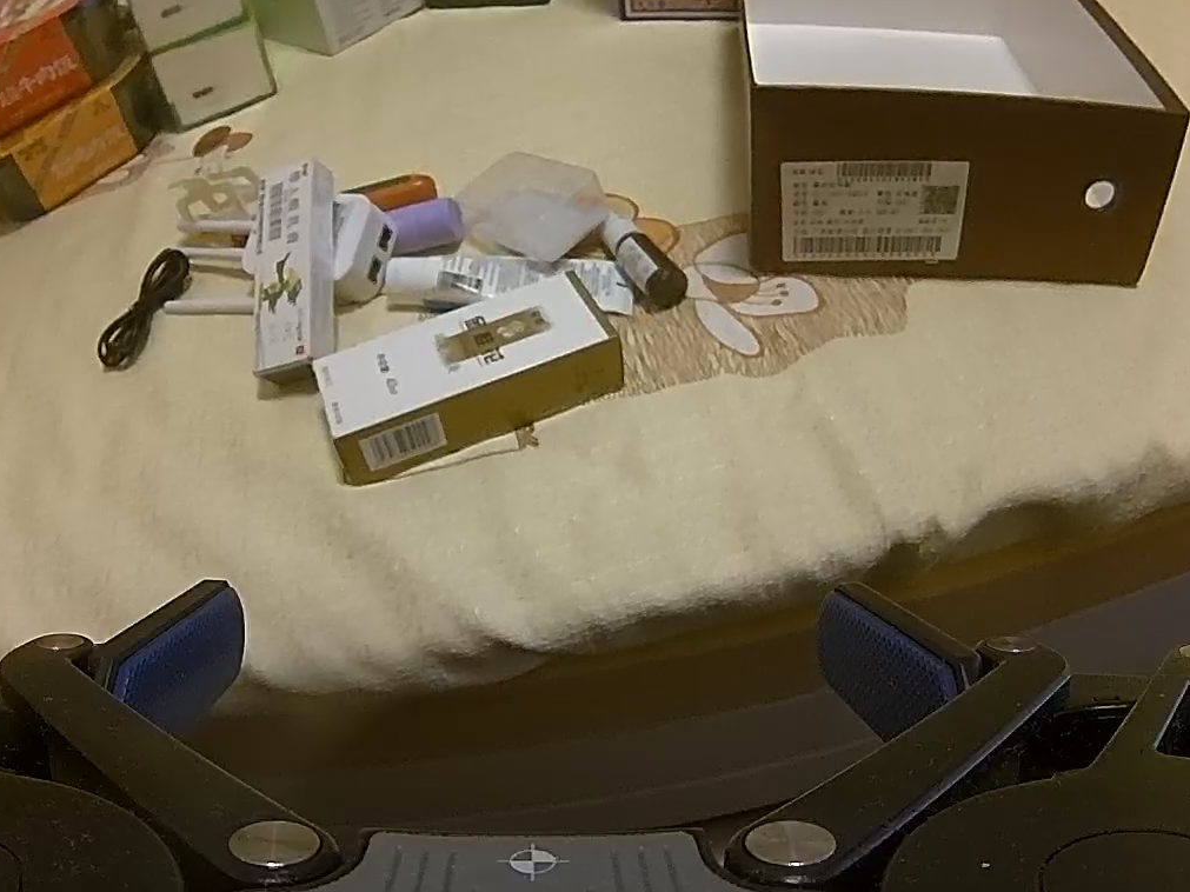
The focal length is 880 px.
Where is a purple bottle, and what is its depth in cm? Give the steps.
Pixel: (431, 225)
Opposite edges: (393, 236), (463, 220)
Span in the image = sqrt((463 - 393)^2 + (236 - 220)^2) = 72 px
Real span ≈ 4.4 cm
Distance from the camera = focal length * real span / span in the image = 880 * 4.4 / 72 = 53.8 cm
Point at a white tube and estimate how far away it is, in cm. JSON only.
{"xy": [470, 278], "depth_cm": 49.7}
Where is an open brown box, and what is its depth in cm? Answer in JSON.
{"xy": [958, 119], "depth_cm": 38.8}
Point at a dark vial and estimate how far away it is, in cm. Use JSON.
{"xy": [649, 268], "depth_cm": 46.9}
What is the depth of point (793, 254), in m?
0.47
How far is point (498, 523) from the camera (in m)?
0.40
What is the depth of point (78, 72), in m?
0.63
